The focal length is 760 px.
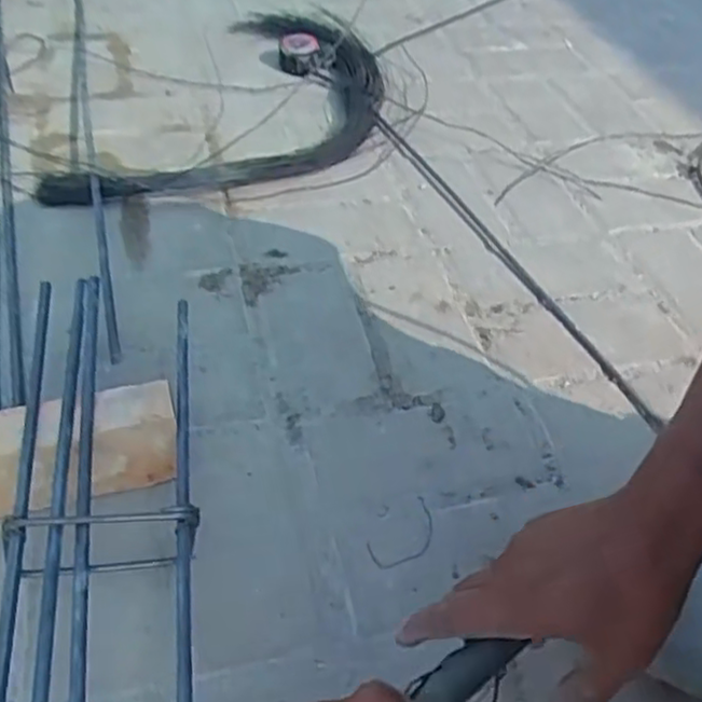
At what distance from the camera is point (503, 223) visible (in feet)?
2.901

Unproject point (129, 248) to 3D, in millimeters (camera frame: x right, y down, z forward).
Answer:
(-234, -108, 813)

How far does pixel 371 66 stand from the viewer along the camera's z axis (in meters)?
1.088

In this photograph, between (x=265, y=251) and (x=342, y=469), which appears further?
(x=265, y=251)

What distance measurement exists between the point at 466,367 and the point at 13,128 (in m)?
0.708

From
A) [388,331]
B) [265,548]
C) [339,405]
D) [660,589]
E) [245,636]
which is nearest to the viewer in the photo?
[660,589]

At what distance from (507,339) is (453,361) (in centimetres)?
6.4

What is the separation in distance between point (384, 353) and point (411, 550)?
210 mm

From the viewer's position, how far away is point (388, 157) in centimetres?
97.4

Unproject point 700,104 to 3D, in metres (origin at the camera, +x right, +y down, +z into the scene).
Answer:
(0.517, -0.365, 1.125)

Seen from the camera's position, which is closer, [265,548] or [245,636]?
[245,636]

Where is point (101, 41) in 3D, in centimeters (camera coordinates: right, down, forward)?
(-38.5, -47.9, 119.2)

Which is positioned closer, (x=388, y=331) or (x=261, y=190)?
(x=388, y=331)

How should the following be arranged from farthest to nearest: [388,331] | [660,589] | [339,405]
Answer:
[388,331] > [339,405] > [660,589]

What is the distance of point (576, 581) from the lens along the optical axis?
369 millimetres

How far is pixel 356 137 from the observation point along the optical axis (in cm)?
97.6

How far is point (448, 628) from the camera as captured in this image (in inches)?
15.65

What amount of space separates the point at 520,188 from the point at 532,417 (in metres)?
0.359

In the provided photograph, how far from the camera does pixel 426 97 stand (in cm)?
109.0

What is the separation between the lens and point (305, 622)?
1.724ft

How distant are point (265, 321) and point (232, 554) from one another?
25.6 cm

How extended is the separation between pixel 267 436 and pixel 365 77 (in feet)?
2.006

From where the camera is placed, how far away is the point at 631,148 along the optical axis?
39.98 inches
